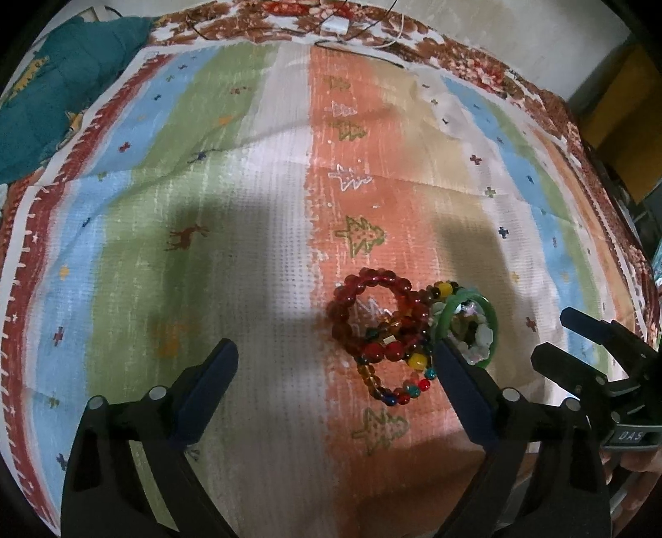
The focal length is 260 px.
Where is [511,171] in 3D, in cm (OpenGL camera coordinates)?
(28.2, 16.3, -31.2)

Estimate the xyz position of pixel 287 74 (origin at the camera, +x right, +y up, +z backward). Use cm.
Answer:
(-7.2, 30.0, -29.3)

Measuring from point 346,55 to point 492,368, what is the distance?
0.545m

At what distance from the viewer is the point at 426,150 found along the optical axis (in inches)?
10.94

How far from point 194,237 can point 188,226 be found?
0.041ft

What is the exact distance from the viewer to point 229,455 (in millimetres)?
119

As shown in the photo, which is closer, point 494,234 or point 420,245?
point 420,245

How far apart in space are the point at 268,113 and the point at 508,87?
86.4cm

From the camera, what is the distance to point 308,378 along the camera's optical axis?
15.5 centimetres

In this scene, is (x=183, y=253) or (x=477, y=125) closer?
(x=183, y=253)

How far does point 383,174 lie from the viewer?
0.804 feet

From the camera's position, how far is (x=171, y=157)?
0.199 m

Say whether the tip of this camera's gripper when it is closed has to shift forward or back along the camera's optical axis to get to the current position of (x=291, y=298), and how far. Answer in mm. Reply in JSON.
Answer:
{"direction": "forward", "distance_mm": 44}

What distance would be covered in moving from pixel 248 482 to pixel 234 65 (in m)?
0.520

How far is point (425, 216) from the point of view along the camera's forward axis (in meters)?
0.234

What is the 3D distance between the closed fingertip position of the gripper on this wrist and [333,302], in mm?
51

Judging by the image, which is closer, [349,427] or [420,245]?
[349,427]

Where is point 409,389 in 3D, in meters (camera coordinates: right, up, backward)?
(0.053, -0.083, -0.164)

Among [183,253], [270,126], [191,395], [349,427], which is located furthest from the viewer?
[270,126]

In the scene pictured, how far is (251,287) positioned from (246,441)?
0.106m

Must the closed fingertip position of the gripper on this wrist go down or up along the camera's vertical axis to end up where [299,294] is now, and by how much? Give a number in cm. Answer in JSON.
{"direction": "up", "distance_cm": 2.0}

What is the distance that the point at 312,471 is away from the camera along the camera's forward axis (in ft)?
0.423

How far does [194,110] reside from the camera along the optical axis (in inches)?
9.18

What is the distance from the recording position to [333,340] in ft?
0.556

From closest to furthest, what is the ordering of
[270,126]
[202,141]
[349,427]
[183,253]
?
[349,427] → [183,253] → [202,141] → [270,126]

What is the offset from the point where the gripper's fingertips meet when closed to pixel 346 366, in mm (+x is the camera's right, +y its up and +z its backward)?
(8, -29, -34)

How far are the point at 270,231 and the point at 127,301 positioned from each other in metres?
0.128
